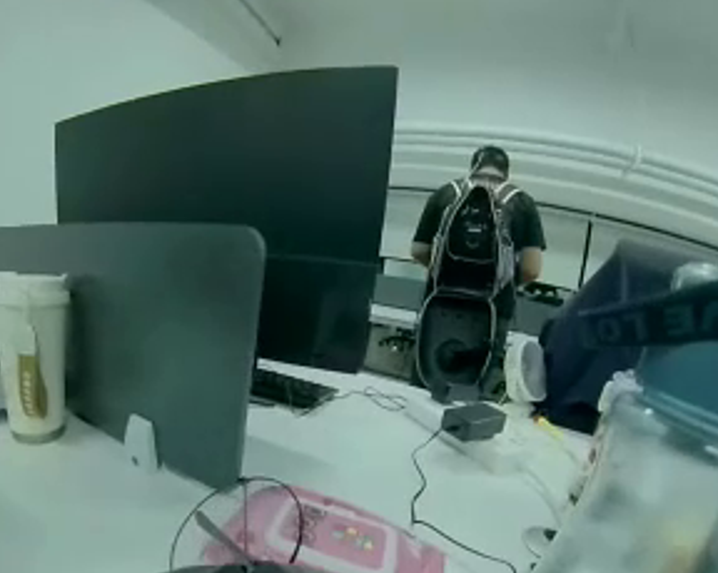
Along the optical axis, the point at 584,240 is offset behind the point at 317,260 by 113.8 inches.
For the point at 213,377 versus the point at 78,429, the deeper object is the point at 78,429.
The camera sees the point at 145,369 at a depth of 12.7 inches.
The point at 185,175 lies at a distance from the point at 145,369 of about 11.8 inches.
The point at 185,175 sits 19.6 inches from the camera.
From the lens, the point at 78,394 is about 14.5 inches away.
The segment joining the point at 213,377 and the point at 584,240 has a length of 148.0 inches.
